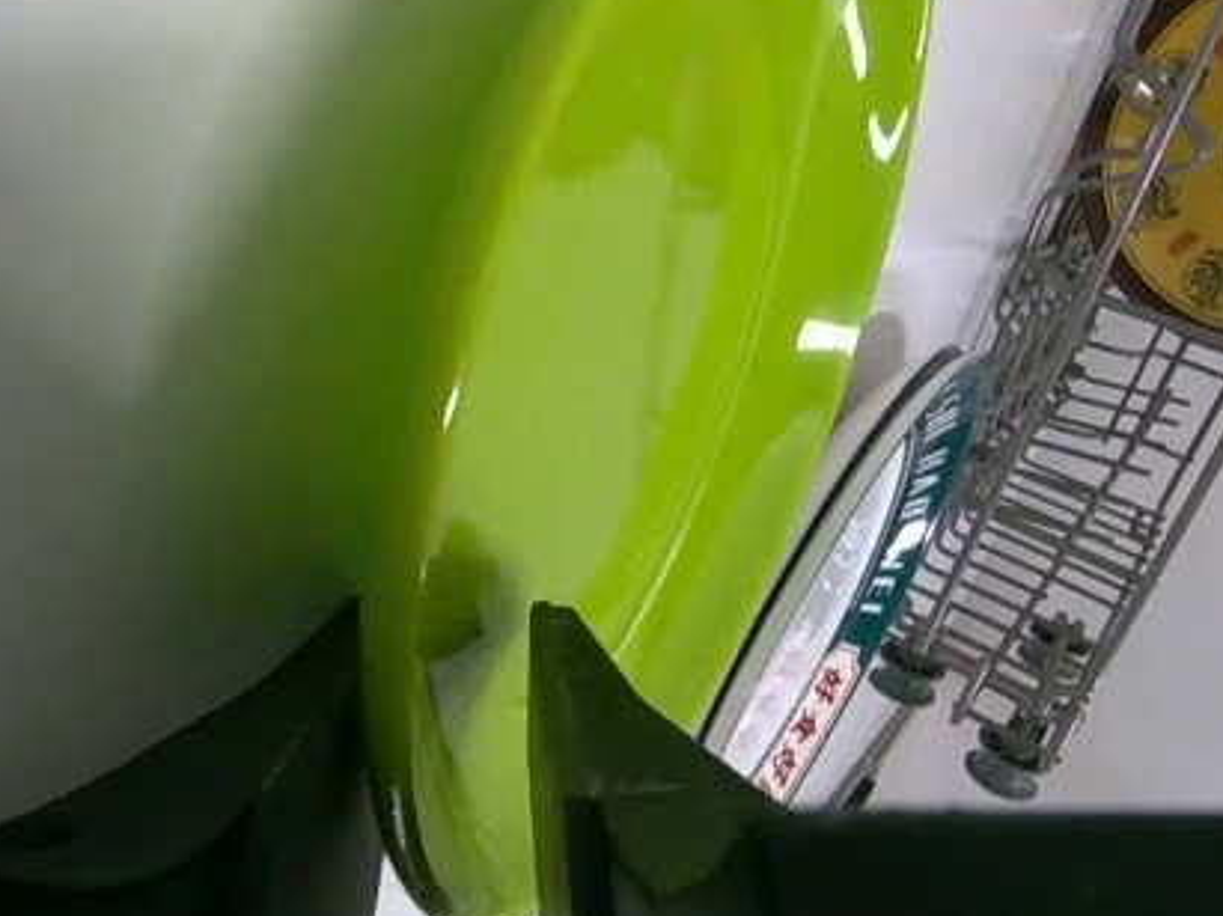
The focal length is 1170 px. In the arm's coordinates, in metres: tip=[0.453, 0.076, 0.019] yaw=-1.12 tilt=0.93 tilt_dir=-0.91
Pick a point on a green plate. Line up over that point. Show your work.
Green plate: at (668, 236)
Where the gripper would land: (452, 623)
Error right in the picture ≈ 0.054 m
Error up in the picture ≈ 0.031 m
Picture right, in the arm's axes = (cos(yaw), sin(yaw)) = (cos(-1.12), sin(-1.12)) = (0.436, -0.900)
Picture up, in the arm's axes = (-sin(yaw), cos(yaw)) = (0.900, 0.436)
Move = error right · picture right + error up · picture up = 0.054 · (0.436, -0.900) + 0.031 · (0.900, 0.436) = (0.051, -0.035) m
Goal = tip + move = (0.453, 0.076) + (0.051, -0.035) = (0.504, 0.041) m
Length of the move = √(0.051² + (-0.035)²) = 0.062 m
Lined up already (within 0.02 m)? 0.062 ≥ 0.02, so no
